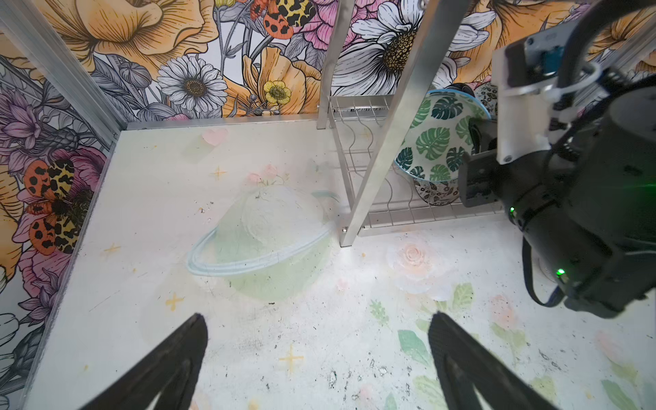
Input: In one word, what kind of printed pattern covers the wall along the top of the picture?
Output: Floral
Input: the point at (469, 389) or the point at (272, 166) nearer to camera
Use a full sentence.
Output: From the camera's viewpoint, the closer of the point at (469, 389) and the point at (272, 166) is the point at (469, 389).
Input: What distance is the point at (189, 144) from the camera at? Use a full sentence.
Output: The range from the camera to the point at (189, 144) is 0.477 m.
Input: What's the camera's distance to the table near (159, 231)? Use a full sentence.
Output: The table near (159, 231) lies at roughly 0.384 m from the camera.
Input: i need the depth for the point at (361, 313)
Use a full sentence.
Output: From the viewpoint of this photo, the point at (361, 313) is 0.346 m away.
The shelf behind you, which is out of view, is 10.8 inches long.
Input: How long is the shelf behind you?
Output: 10.8 inches
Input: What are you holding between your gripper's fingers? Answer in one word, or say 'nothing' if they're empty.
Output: Nothing
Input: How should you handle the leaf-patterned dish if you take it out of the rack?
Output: Gently, by its rim
